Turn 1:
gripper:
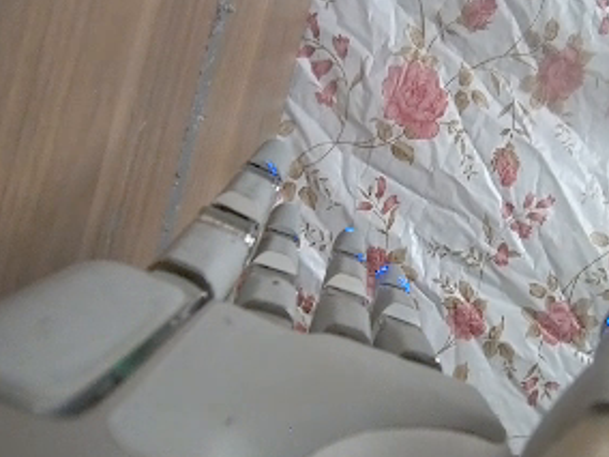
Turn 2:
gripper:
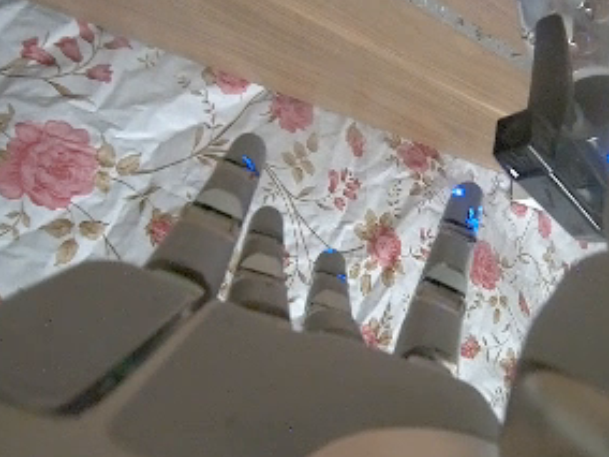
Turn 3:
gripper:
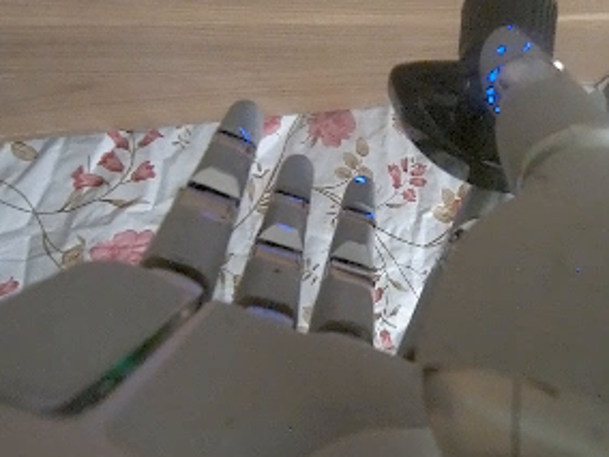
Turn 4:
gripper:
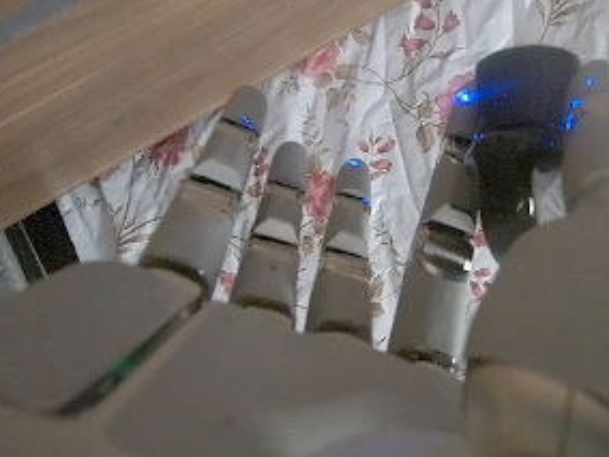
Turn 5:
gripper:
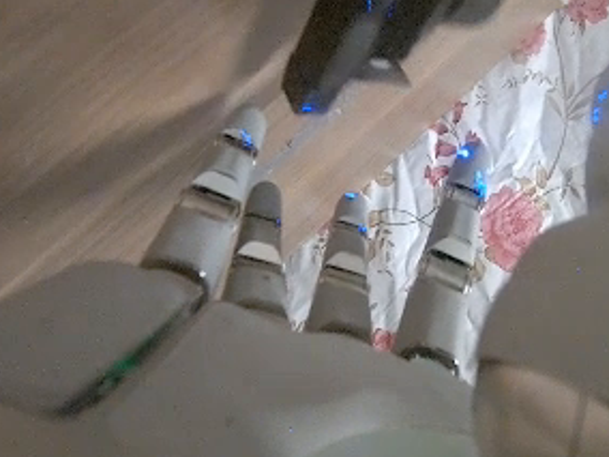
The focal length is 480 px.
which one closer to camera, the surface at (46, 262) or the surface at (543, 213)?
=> the surface at (46, 262)
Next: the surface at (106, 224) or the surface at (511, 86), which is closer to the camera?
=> the surface at (106, 224)
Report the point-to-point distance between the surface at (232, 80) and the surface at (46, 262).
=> 3.7 inches
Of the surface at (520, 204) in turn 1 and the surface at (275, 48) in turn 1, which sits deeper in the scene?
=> the surface at (520, 204) in turn 1
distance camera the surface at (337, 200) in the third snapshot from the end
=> 22.2 inches
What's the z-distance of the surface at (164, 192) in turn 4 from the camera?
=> 24.7 inches
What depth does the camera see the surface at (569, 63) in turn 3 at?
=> 24.2 inches
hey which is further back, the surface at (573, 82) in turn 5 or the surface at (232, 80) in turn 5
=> the surface at (573, 82) in turn 5
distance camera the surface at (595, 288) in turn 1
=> 20.4 inches
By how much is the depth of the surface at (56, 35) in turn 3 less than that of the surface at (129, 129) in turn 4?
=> 6.0 inches
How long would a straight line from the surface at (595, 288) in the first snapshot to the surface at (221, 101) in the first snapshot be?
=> 18.2 inches
